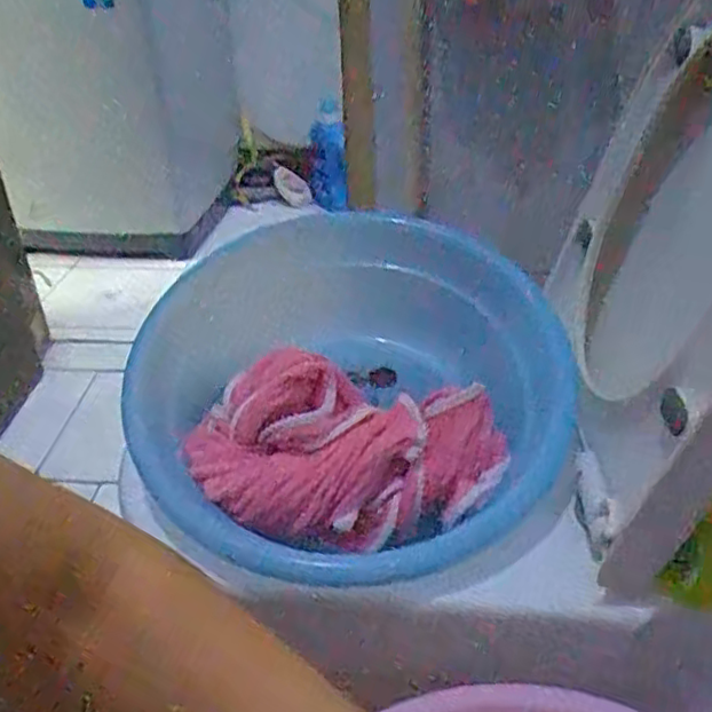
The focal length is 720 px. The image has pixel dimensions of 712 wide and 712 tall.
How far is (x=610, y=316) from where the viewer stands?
0.536 m

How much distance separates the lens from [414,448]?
57.6 cm

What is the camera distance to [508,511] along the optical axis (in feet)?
1.806

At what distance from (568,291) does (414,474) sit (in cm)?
18.7

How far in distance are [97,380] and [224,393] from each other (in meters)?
0.902

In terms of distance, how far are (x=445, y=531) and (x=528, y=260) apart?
220 millimetres

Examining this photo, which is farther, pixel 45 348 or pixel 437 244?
pixel 45 348

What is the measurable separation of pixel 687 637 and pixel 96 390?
1.185 m

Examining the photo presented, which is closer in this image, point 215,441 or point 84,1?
point 215,441

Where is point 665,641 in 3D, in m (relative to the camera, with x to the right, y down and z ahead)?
(0.223, 0.206, 0.519)

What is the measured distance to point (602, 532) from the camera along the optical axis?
0.512m

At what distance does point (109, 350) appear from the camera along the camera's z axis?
144.1 centimetres

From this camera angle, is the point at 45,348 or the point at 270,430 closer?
the point at 270,430

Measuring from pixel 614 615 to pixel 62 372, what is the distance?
1198 millimetres

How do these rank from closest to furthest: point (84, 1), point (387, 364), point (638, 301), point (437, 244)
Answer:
point (638, 301) < point (437, 244) < point (387, 364) < point (84, 1)

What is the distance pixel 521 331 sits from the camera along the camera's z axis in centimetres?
60.6

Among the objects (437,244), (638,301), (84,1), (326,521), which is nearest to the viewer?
(638,301)

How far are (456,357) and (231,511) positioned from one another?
251 millimetres

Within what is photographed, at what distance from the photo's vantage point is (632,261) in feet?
1.619

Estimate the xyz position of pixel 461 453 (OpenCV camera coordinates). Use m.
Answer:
(0.086, 0.079, 0.582)

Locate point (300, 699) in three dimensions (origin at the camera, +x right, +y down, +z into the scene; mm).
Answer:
(-27, 164, 344)

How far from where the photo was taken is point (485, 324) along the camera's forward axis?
637 millimetres

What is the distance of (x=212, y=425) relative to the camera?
1.977 ft
